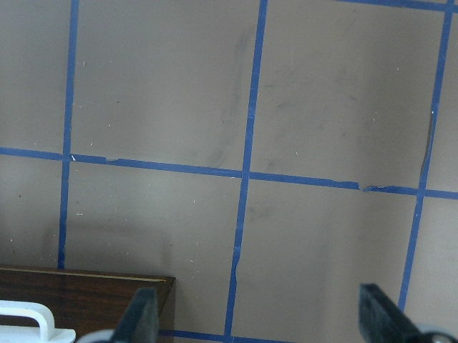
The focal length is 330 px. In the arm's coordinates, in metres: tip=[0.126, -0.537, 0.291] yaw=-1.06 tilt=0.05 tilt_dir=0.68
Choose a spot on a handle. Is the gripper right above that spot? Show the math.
Handle: at (36, 311)
Spot straight below the gripper: (243, 204)
Offset right in the image: about -0.192 m
Offset up in the image: about -0.069 m
Image right, in the arm's axes = (cos(yaw), sin(yaw)) = (cos(-1.06), sin(-1.06)) = (0.489, -0.872)
Image up, in the arm's axes = (-sin(yaw), cos(yaw)) = (0.872, 0.489)
Move = offset right * image right + offset up * image up = -0.192 * (0.489, -0.872) + (-0.069) * (0.872, 0.489) = (-0.154, 0.134) m
Target = tip + move = (0.126, -0.537) + (-0.154, 0.134) = (-0.028, -0.403) m
Distance to move = sqrt((-0.154)^2 + 0.134^2) = 0.204 m
Lined up (within 0.02 m)? 0.204 >= 0.02, so no
